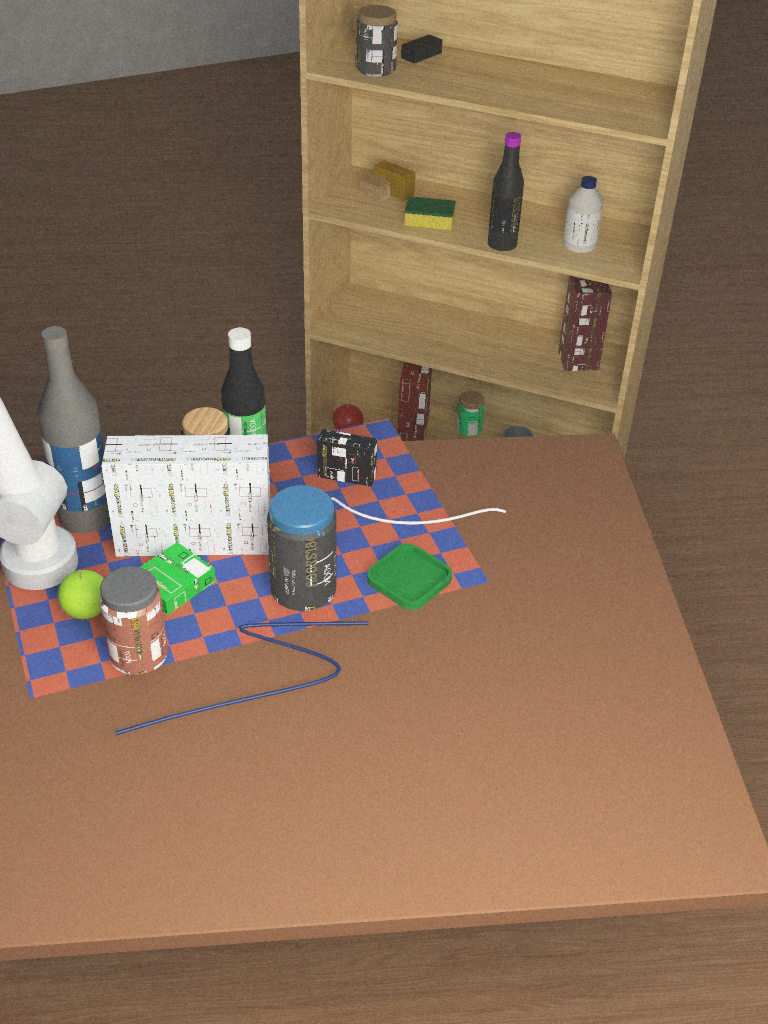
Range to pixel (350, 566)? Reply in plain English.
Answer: It's roughly 168 centimeters from the lens.
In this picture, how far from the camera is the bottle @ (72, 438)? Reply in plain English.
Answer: Depth: 160 centimeters.
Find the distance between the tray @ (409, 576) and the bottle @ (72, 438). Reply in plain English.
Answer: Looks like 47 centimeters.
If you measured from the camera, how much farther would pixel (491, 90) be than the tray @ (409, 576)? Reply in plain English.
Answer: Pixel (491, 90) is 70 centimeters farther back.
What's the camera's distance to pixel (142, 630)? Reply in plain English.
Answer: The camera is 147 centimeters from pixel (142, 630).
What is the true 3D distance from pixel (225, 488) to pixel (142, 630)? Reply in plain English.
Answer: 23 centimeters
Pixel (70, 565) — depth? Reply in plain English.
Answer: Roughly 164 centimeters from the viewpoint.
